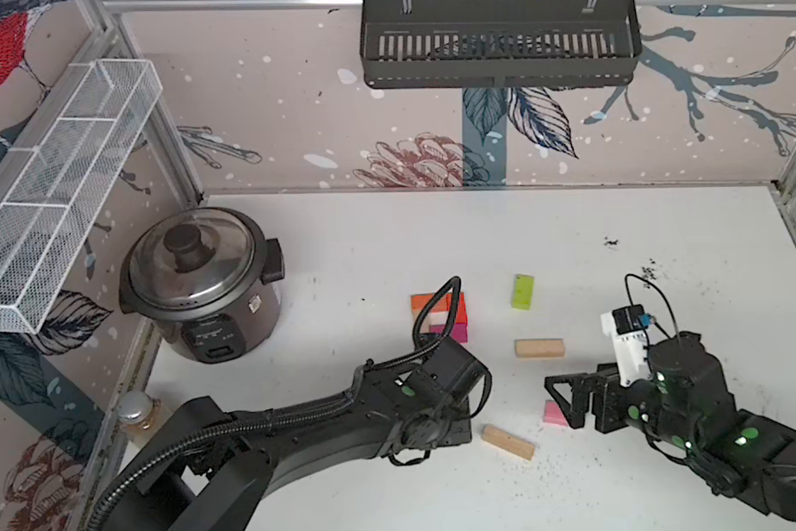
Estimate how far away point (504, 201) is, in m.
1.27
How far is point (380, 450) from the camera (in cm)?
61.7
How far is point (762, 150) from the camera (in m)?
1.22
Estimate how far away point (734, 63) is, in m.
1.07
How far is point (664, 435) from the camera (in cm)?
69.1
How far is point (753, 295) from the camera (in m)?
1.08
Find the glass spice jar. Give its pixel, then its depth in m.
(133, 406), 0.840 m
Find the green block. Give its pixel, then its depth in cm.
(523, 286), 109.0 cm
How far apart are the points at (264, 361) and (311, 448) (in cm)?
50.9
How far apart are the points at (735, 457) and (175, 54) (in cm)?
101.7
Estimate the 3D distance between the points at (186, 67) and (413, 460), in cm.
77.8
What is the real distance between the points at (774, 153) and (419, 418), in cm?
94.6
